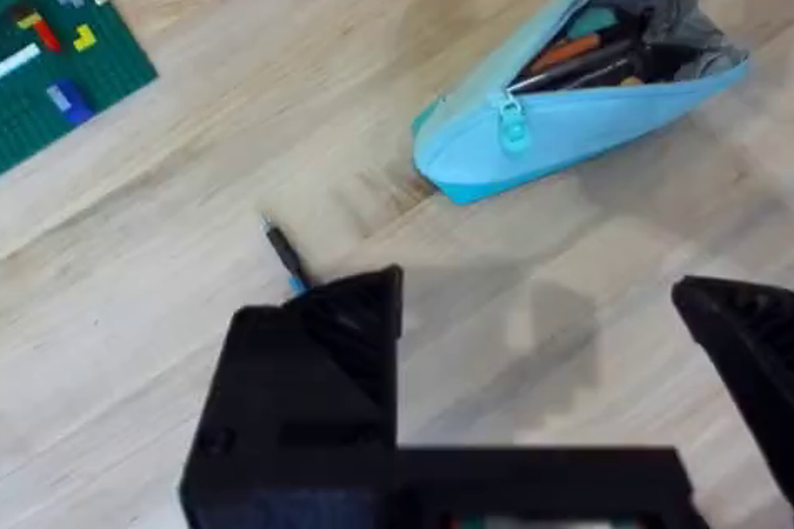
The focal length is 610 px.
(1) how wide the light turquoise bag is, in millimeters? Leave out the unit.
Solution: 102
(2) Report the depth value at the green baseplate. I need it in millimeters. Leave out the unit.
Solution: 466
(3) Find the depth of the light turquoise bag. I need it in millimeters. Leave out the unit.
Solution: 396
